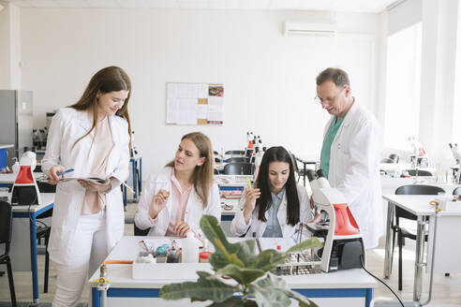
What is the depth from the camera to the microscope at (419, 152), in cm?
457.8
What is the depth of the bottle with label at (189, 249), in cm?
154.7
